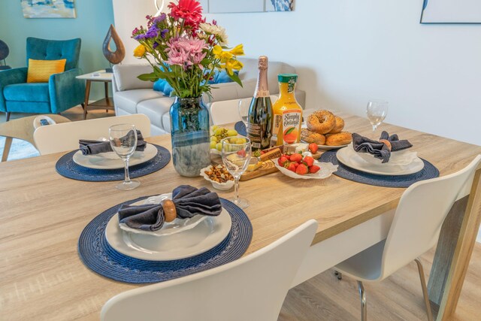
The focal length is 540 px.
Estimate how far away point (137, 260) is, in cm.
111.4
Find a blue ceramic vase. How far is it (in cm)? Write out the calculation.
Position in the image: (190, 135)
Edges: (189, 98), (192, 176)
Span in the image = sqrt((192 - 189)^2 + (176 - 98)^2) = 78 px
True span: about 22.1 cm
Distance = focal length * true span / span in the image = 540 * 22.1 / 78 = 153.0 cm
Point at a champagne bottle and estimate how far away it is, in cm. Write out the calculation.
Position in the image: (260, 111)
Edges: (258, 153), (263, 56)
Span in the image = sqrt((263 - 258)^2 + (153 - 56)^2) = 97 px
True span: about 30.9 cm
Distance = focal length * true span / span in the image = 540 * 30.9 / 97 = 172.0 cm
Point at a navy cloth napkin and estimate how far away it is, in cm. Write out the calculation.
Position in the image: (183, 207)
Edges: (119, 220), (218, 198)
Span in the image = sqrt((218 - 119)^2 + (220 - 198)^2) = 101 px
True span: about 22.7 cm
Distance = focal length * true span / span in the image = 540 * 22.7 / 101 = 121.4 cm
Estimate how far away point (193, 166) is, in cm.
152.7
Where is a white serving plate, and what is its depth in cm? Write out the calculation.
Position in the image: (170, 239)
Edges: (108, 242), (230, 230)
Span in the image = sqrt((230 - 108)^2 + (242 - 230)^2) = 123 px
True span: about 26.7 cm
Distance = focal length * true span / span in the image = 540 * 26.7 / 123 = 117.2 cm
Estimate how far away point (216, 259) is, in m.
1.12
